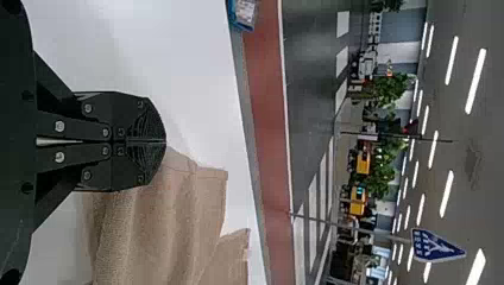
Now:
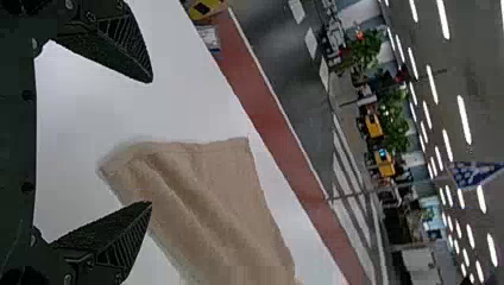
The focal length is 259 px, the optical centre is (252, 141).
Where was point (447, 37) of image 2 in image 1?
[468, 111]
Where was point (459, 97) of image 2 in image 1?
[451, 171]
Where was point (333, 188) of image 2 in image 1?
[301, 206]
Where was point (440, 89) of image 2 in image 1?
[437, 157]
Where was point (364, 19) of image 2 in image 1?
[399, 61]
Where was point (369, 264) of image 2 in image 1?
[302, 283]
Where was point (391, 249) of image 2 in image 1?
[328, 279]
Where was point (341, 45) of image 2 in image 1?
[368, 76]
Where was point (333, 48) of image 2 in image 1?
[359, 75]
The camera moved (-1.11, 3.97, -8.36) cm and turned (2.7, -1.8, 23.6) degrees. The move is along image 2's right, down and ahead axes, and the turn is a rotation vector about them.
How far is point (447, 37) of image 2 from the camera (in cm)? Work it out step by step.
Same point in image 1: (468, 111)
Lens distortion: small
Without the rotation = (468, 111) rotated by (-2.7, 1.8, -23.6) degrees = (451, 36)
Shift in x = 451 − 447 = 4 px, too small to triangulate
Estimated depth ≈ 526.7 cm
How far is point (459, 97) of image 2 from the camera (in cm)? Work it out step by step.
Same point in image 1: (451, 171)
Lens distortion: small
Without the rotation = (451, 171) rotated by (-2.7, 1.8, -23.6) degrees = (462, 98)
Shift in x = 462 − 459 = 3 px, too small to triangulate
Estimated depth ≈ 587.4 cm
